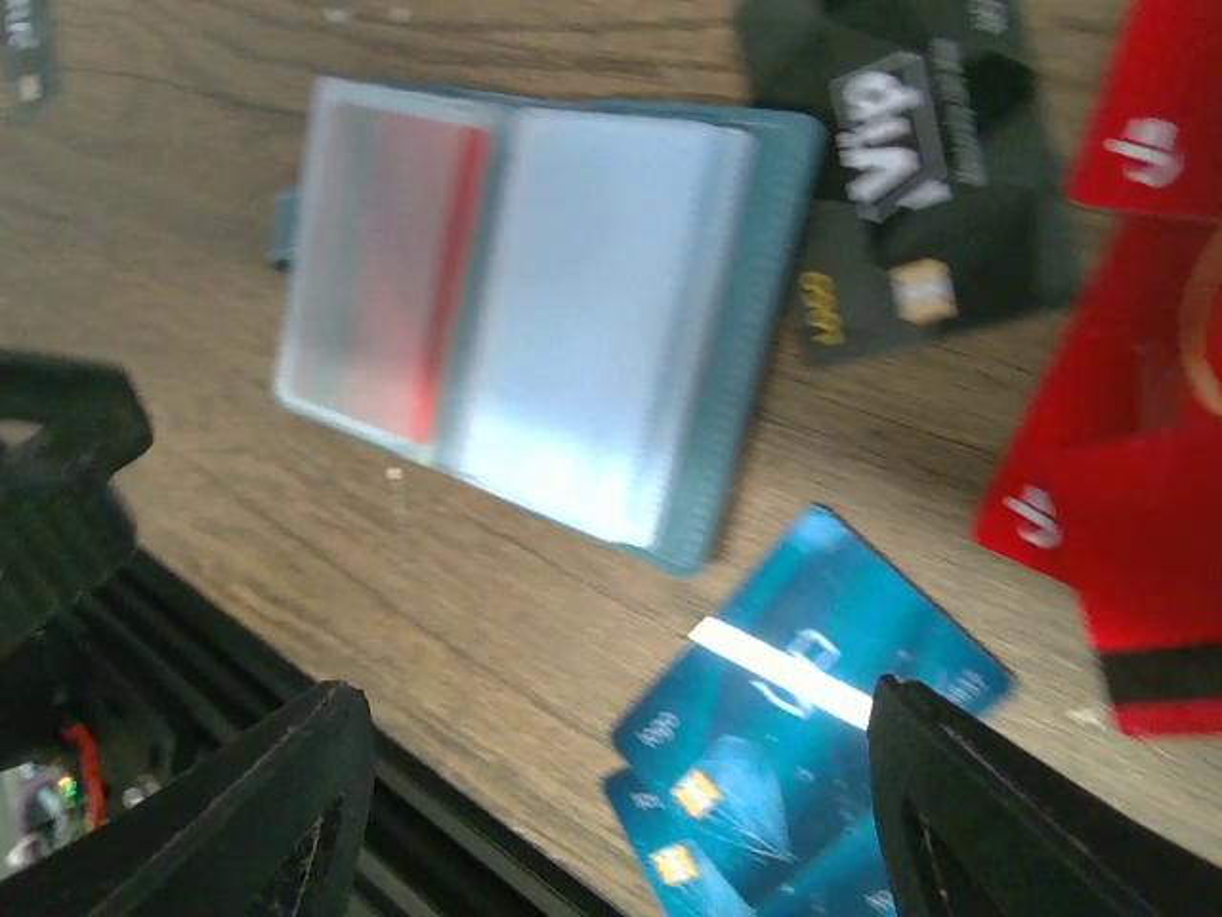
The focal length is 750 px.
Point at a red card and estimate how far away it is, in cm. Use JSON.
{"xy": [1114, 383], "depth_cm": 13.4}
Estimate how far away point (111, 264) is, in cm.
31.3
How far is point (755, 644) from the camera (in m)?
0.173
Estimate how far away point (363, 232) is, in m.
0.206
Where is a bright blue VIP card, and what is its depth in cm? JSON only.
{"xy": [745, 736], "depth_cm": 17.5}
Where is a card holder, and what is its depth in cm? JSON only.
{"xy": [524, 277], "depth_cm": 18.6}
